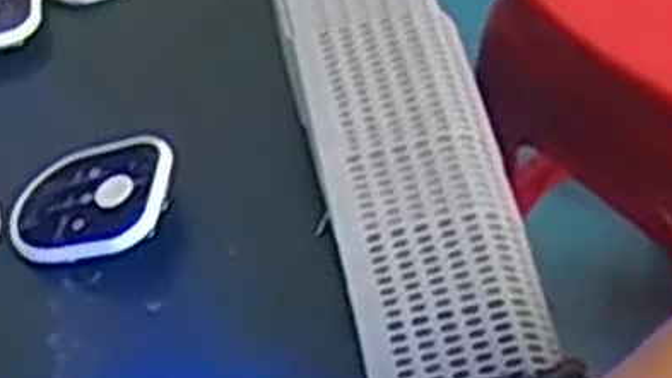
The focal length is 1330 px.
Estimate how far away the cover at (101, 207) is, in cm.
45.1
